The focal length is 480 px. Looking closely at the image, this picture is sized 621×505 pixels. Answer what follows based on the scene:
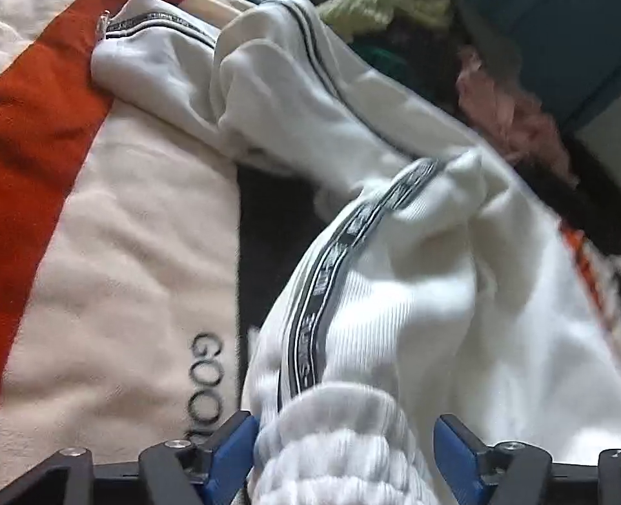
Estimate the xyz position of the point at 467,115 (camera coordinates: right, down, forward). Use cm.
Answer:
(46.7, -42.7, 136.8)

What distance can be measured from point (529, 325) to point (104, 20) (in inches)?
18.48

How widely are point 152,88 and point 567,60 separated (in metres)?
1.999

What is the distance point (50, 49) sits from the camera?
1.051 feet

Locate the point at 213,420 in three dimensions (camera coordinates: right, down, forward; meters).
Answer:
(-0.046, 0.076, 0.209)

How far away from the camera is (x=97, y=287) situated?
217 millimetres

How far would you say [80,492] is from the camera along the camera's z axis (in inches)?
2.90

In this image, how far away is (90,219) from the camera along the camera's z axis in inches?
9.56

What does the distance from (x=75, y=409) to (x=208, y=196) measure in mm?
180

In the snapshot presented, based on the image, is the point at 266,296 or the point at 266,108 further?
the point at 266,108

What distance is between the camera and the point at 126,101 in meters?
0.343

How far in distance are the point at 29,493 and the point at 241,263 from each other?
0.744 ft

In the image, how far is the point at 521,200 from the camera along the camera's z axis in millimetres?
462

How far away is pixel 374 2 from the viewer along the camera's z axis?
1248mm

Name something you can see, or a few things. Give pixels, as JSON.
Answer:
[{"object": "white ribbed-cuff track trousers", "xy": [407, 310]}]

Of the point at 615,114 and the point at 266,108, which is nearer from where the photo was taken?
the point at 266,108

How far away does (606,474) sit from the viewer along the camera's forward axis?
2.94 inches

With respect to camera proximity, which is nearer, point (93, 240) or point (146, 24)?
point (93, 240)
